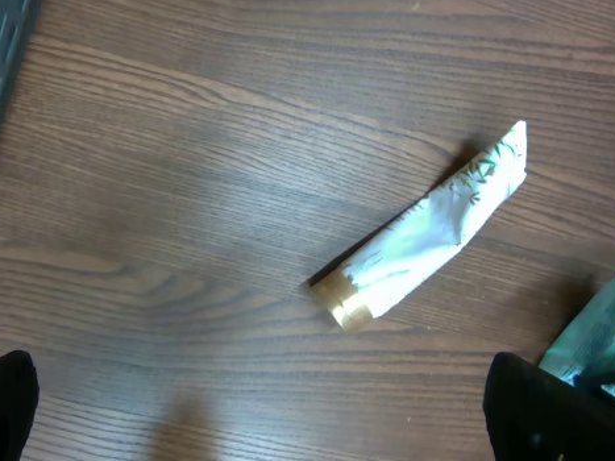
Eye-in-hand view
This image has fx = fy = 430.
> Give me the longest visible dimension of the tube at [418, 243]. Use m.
0.201m.
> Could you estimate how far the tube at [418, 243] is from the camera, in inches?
13.3in.
